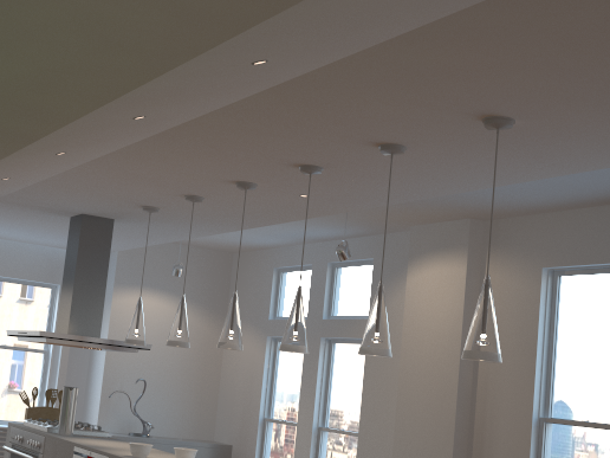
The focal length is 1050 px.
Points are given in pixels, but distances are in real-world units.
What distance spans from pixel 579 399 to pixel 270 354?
3911 mm

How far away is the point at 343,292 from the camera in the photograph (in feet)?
30.8

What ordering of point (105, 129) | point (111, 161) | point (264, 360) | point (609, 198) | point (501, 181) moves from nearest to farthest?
point (105, 129) < point (501, 181) < point (111, 161) < point (609, 198) < point (264, 360)

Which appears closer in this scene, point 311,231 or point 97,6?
point 97,6

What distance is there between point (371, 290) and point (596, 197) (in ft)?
8.67

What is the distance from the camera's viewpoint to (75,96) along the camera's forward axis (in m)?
3.60

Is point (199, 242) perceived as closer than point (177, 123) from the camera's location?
No

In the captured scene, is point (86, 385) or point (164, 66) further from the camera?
point (86, 385)

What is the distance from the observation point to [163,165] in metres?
5.93

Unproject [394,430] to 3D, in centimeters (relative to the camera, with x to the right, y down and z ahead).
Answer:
(68, 154, 812)

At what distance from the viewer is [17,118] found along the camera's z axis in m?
4.00

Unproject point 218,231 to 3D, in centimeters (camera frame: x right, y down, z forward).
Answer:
(-69, 2, 834)

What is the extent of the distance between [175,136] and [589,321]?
3.22 meters

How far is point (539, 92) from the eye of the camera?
158 inches

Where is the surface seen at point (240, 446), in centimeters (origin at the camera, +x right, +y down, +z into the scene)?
(-64, 215, 1035)

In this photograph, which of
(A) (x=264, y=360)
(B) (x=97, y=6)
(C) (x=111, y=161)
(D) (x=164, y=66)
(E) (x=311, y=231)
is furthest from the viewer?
(A) (x=264, y=360)

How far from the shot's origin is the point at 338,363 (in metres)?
9.33

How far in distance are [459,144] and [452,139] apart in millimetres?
110

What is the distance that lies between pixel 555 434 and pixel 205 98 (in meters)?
3.97

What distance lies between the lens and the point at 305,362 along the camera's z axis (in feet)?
31.4

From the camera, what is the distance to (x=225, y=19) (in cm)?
272

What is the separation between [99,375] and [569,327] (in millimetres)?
5023

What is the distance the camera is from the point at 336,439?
911 centimetres
